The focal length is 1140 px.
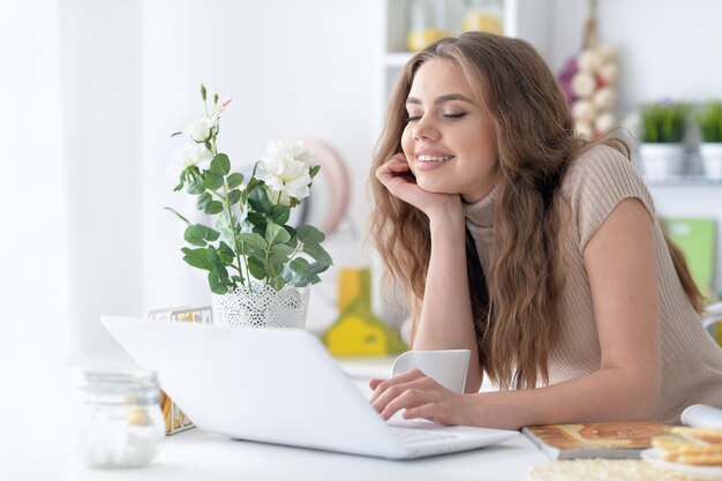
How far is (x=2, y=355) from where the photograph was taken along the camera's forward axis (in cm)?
322

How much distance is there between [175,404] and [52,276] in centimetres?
214

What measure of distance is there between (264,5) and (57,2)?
2.61 feet

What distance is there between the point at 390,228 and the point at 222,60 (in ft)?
6.73

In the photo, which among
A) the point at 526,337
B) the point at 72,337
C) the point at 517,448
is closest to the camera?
the point at 517,448

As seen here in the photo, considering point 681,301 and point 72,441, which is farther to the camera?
point 681,301

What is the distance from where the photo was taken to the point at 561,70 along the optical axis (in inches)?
145

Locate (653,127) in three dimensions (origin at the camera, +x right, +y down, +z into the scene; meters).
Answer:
(0.88, -0.34, 3.45)

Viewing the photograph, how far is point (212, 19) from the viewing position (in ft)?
12.7

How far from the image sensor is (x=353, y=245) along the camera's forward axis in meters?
3.83

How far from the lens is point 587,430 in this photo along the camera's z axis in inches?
51.8

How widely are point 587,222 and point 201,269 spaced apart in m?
0.58

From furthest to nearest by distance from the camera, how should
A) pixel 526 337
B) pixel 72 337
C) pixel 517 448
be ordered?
1. pixel 72 337
2. pixel 526 337
3. pixel 517 448

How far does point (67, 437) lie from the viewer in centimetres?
137

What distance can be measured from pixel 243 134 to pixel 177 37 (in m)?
0.40

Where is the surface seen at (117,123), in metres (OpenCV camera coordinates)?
(-0.80, -0.38, 3.74)

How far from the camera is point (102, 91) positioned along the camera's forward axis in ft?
12.0

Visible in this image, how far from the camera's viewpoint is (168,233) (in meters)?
3.85

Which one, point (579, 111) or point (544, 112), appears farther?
point (579, 111)

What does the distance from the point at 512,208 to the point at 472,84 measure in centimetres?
20

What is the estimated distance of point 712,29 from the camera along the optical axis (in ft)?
11.4

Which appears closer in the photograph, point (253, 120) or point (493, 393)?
point (493, 393)

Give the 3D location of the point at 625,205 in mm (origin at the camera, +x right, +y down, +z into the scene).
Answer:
(384, -50, 1658)
